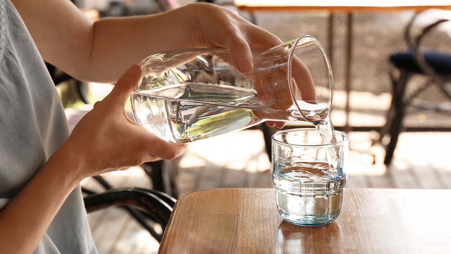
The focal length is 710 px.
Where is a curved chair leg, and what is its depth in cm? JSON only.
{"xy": [396, 115], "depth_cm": 298.6}
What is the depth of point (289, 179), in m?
1.027
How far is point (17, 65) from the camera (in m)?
1.044
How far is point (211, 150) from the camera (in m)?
3.426
